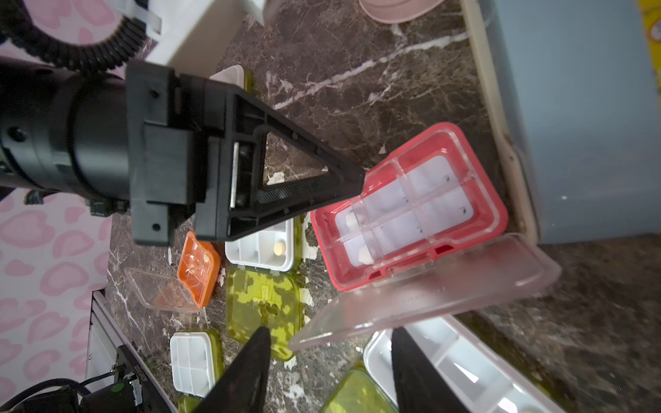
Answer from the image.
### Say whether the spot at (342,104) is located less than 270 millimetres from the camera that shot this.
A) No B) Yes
B)

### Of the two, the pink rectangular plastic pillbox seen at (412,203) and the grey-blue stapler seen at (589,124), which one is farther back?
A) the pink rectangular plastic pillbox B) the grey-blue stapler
A)

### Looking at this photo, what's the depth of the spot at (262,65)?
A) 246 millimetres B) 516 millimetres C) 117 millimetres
A)

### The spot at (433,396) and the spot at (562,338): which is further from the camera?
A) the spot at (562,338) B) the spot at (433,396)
A)

